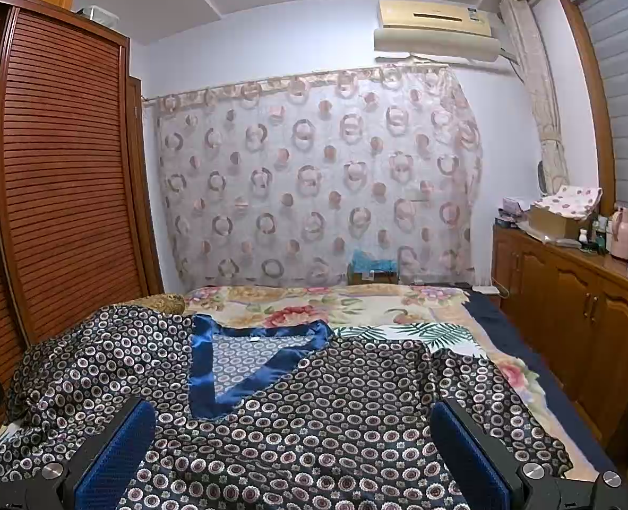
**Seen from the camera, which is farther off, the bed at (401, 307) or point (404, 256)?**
Point (404, 256), by depth.

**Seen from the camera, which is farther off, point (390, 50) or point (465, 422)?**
Point (390, 50), by depth.

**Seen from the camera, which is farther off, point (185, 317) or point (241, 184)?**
Point (241, 184), by depth.

